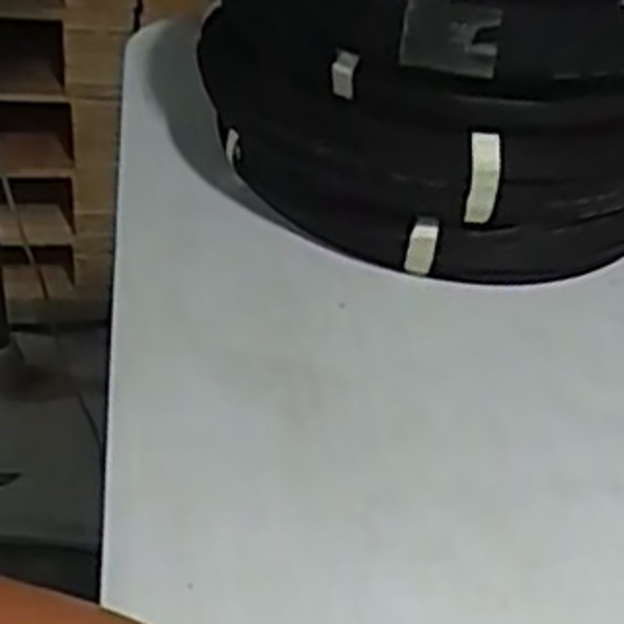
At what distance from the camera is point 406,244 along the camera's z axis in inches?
23.80

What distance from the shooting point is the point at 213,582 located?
454 mm

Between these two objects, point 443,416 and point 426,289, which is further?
point 426,289

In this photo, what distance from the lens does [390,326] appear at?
1.925 feet

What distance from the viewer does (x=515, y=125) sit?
1.834ft

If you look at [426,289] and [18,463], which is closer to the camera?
[426,289]

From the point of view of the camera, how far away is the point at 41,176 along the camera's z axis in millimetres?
1578

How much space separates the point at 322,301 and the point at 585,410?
5.64 inches

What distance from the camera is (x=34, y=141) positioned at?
61.14 inches

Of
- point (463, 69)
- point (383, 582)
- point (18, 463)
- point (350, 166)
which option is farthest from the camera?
point (18, 463)

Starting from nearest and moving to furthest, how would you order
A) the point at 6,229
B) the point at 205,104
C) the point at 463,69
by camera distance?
1. the point at 463,69
2. the point at 205,104
3. the point at 6,229

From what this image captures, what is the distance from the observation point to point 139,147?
70.8 cm

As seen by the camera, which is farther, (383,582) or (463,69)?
(463,69)

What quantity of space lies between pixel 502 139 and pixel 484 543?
0.655ft

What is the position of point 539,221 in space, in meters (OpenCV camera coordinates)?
(0.119, -0.047, 0.594)

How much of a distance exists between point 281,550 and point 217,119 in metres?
0.290

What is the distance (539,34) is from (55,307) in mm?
1286

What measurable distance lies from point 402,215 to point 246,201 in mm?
111

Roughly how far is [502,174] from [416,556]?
20.5 centimetres

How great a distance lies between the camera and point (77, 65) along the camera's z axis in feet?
4.701

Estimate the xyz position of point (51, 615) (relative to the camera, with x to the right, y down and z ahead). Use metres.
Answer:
(-0.083, 0.096, 0.366)

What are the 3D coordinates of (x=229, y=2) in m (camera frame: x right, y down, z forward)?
(-0.046, -0.172, 0.644)

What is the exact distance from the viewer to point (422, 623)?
1.469 ft
